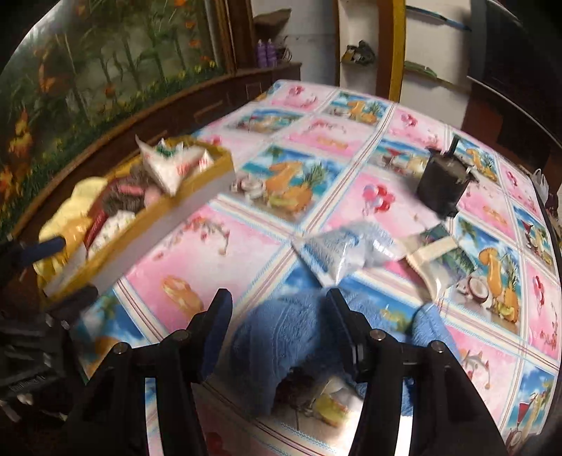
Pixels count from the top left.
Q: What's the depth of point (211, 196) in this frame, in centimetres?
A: 24.3
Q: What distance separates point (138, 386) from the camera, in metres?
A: 0.053
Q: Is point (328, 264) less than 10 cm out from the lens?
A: No
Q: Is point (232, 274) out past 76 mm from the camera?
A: Yes
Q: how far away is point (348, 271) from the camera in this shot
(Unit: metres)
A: 0.168
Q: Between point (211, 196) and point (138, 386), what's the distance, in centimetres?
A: 21.8
